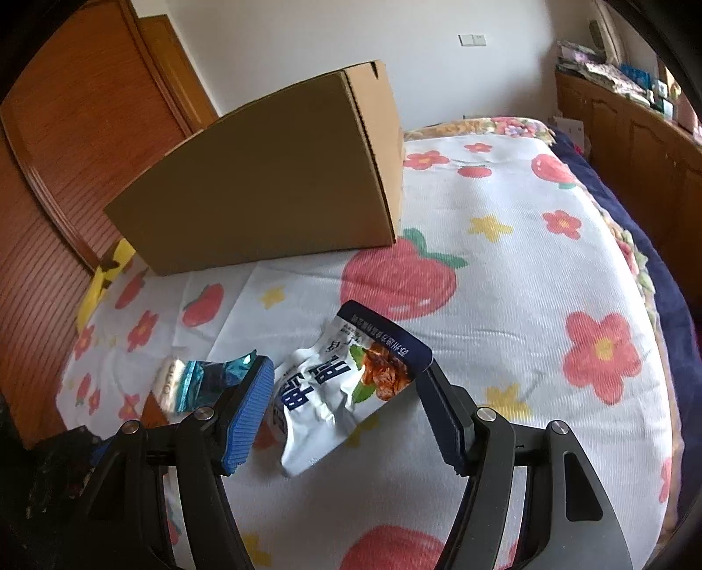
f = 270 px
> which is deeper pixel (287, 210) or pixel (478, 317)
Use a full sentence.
For pixel (287, 210) versus pixel (478, 317), the deeper object is pixel (287, 210).
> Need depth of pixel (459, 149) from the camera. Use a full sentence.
Pixel (459, 149) has a depth from the camera of 26.5 cm.
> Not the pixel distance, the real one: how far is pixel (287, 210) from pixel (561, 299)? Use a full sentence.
A straight line from pixel (287, 210) to pixel (561, 299) would be 18.4 cm long.
